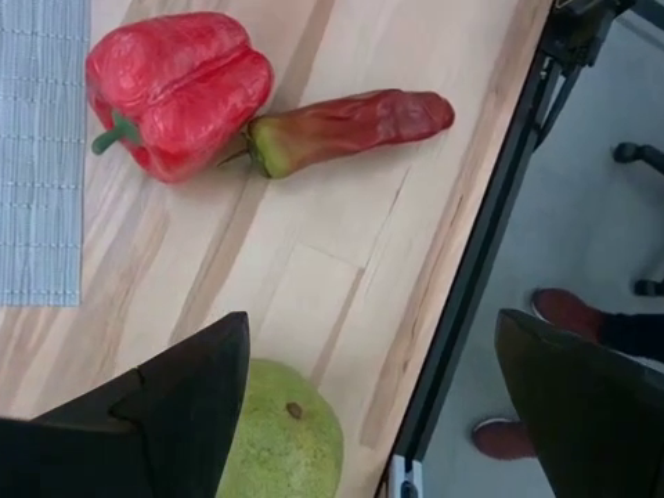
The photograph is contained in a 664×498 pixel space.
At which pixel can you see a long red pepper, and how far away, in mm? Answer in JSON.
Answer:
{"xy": [349, 125], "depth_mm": 239}

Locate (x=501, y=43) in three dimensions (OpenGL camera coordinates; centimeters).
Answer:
(11.2, 13.6, -29.5)

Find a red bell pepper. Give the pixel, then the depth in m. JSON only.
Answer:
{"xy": [174, 90], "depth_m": 0.197}

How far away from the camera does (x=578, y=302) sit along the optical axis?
1.170 m

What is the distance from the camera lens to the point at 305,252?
262 mm

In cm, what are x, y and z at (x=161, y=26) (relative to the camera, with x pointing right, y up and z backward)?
(-7.5, 9.8, -19.7)

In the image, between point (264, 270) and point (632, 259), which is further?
point (632, 259)

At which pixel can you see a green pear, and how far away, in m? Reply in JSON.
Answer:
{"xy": [284, 436], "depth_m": 0.192}

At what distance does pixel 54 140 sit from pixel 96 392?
8.48 inches

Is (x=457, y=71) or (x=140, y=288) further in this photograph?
(x=457, y=71)

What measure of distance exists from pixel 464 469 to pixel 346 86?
1146 mm

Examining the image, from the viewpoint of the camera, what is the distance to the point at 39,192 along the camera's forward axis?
23.2 centimetres

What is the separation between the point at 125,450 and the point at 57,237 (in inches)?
8.49

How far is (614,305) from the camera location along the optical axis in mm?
1284

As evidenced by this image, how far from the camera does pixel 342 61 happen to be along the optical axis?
0.271 metres

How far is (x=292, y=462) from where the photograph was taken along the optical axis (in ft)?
0.621

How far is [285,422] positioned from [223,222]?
0.115m

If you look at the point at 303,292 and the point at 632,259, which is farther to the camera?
the point at 632,259

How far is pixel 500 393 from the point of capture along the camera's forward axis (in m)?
1.176

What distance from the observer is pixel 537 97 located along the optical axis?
302 mm
